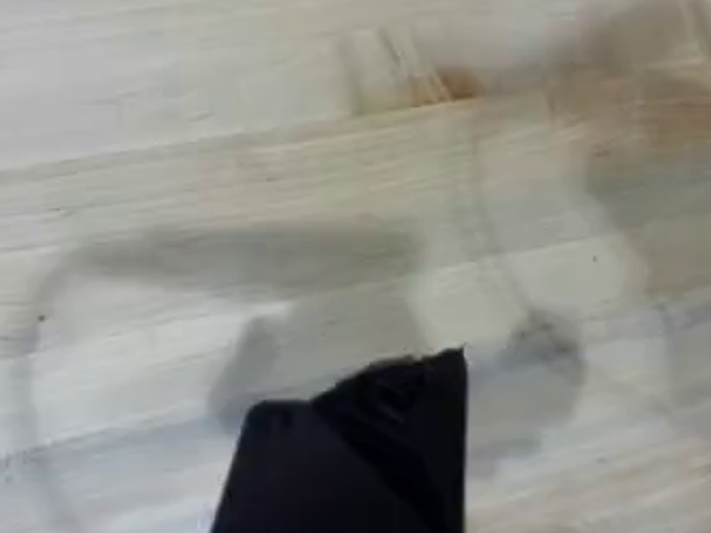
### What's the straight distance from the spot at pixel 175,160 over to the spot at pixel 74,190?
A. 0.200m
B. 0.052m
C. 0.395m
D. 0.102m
B

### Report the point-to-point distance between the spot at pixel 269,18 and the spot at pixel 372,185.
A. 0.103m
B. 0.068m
A

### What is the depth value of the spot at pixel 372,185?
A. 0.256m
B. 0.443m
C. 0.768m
B

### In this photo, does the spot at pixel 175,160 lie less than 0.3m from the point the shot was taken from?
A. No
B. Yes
A

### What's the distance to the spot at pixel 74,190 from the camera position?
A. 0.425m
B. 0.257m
A

